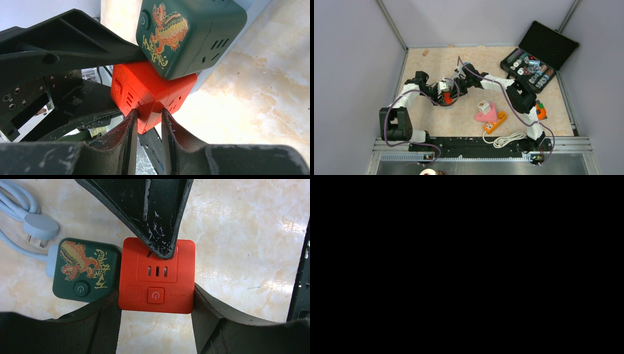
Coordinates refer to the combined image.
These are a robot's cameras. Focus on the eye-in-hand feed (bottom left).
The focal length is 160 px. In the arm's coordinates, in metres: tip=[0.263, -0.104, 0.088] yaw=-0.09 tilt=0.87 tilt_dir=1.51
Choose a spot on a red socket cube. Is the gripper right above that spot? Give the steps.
Red socket cube: at (157, 275)
Where the gripper would land: (157, 287)
Offset right in the image ≈ 0.001 m
Offset up in the image ≈ 0.012 m
Image right, in the arm's axes = (cos(yaw), sin(yaw)) = (cos(-0.09), sin(-0.09)) = (0.996, -0.090)
Image up, in the arm's axes = (-sin(yaw), cos(yaw)) = (0.090, 0.996)
Move = offset right × image right + offset up × image up = 0.001 × (0.996, -0.090) + 0.012 × (0.090, 0.996) = (0.002, 0.012) m
Target = tip + move = (0.263, -0.104) + (0.002, 0.012) = (0.265, -0.092) m
Length of the move = √(0.002² + 0.012²) = 0.012 m
Lined up (within 0.02 m)? 0.012 < 0.02, so yes
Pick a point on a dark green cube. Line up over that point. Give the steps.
Dark green cube: at (84, 270)
Where the gripper would land: (157, 287)
Offset right in the image ≈ -0.067 m
Offset up in the image ≈ 0.015 m
Image right, in the arm's axes = (cos(yaw), sin(yaw)) = (cos(-0.09), sin(-0.09)) = (0.996, -0.090)
Image up, in the arm's axes = (-sin(yaw), cos(yaw)) = (0.090, 0.996)
Move = offset right × image right + offset up × image up = -0.067 × (0.996, -0.090) + 0.015 × (0.090, 0.996) = (-0.065, 0.021) m
Target = tip + move = (0.263, -0.104) + (-0.065, 0.021) = (0.198, -0.083) m
Length of the move = √((-0.065)² + 0.021²) = 0.068 m
Already lined up (within 0.02 m)? 0.068 ≥ 0.02, so no
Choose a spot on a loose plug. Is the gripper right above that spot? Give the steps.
Loose plug: at (38, 226)
Where the gripper would land: (157, 287)
Offset right in the image ≈ -0.150 m
Offset up in the image ≈ 0.068 m
Image right, in the arm's axes = (cos(yaw), sin(yaw)) = (cos(-0.09), sin(-0.09)) = (0.996, -0.090)
Image up, in the arm's axes = (-sin(yaw), cos(yaw)) = (0.090, 0.996)
Move = offset right × image right + offset up × image up = -0.150 × (0.996, -0.090) + 0.068 × (0.090, 0.996) = (-0.143, 0.081) m
Target = tip + move = (0.263, -0.104) + (-0.143, 0.081) = (0.120, -0.023) m
Length of the move = √((-0.143)² + 0.081²) = 0.164 m
Lined up (within 0.02 m)? 0.164 ≥ 0.02, so no
